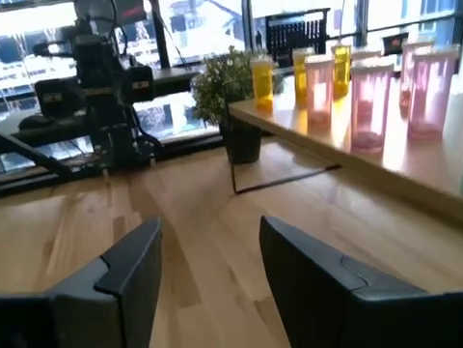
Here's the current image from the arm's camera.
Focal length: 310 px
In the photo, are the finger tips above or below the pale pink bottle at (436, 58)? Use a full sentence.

In the photo, the finger tips are below the pale pink bottle at (436, 58).

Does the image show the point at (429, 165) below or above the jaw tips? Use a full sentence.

In the image, the point at (429, 165) is above the jaw tips.

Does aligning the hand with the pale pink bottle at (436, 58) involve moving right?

yep

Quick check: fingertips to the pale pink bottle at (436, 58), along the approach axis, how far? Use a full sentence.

Depth-wise, along the approach, the pale pink bottle at (436, 58) lies in front of the fingers by 0.132 metres.

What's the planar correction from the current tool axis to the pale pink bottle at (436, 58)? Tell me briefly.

Go 0.161 metres right and 0.056 metres up.

